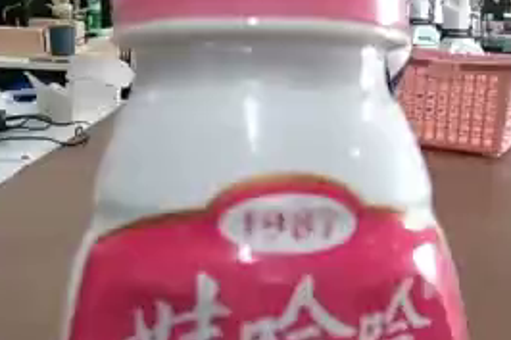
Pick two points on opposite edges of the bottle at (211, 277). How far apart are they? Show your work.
True span ~ 4.8 cm
Edge pixels: (70, 277), (456, 277)
Apparent span = 456 - 70 = 386 px
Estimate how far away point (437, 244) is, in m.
0.10
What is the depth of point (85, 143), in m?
1.26
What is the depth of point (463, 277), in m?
0.75
